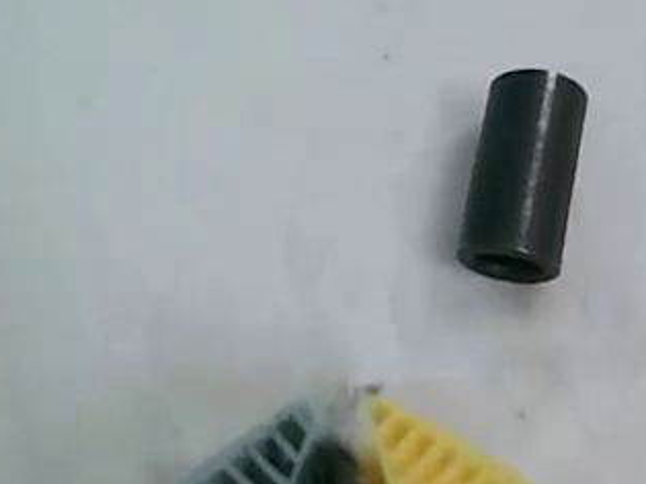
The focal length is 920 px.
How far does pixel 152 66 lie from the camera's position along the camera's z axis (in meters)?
0.19

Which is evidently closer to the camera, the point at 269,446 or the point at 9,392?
the point at 269,446

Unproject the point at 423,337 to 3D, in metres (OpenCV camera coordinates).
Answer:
(0.018, 0.017, 0.162)

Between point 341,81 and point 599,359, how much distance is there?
0.07m

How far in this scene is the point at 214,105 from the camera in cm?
18.7

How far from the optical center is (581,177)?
0.547 feet

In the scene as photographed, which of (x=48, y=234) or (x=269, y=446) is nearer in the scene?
(x=269, y=446)

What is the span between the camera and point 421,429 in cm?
12.0

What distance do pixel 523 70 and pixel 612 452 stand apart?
0.07 meters

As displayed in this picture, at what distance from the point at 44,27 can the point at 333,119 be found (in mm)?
68

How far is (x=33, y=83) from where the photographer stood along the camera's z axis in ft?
0.65

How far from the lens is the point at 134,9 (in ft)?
0.65

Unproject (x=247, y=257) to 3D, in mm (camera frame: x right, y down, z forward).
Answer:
(-14, 3, 174)

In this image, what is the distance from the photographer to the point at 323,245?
17.2cm

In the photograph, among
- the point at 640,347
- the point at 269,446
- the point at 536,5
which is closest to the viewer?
the point at 269,446

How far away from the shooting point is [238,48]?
191 millimetres

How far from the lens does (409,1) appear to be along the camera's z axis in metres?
0.19

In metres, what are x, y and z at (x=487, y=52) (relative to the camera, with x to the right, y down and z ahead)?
(0.032, -0.037, 0.180)

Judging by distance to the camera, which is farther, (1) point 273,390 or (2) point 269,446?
(1) point 273,390

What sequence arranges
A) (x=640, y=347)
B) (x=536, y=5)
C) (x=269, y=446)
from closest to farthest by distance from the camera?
(x=269, y=446) → (x=640, y=347) → (x=536, y=5)
